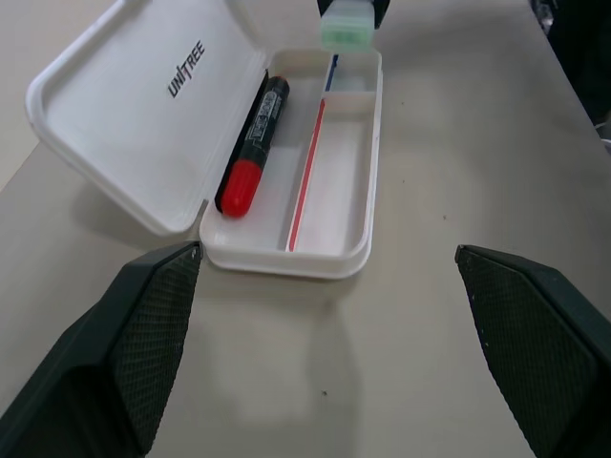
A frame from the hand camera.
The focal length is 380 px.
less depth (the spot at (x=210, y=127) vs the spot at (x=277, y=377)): the spot at (x=277, y=377)
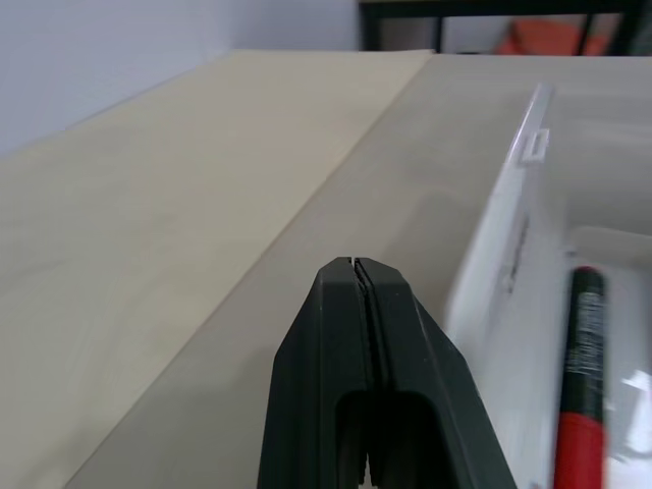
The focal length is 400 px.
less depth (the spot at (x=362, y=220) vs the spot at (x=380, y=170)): the spot at (x=362, y=220)
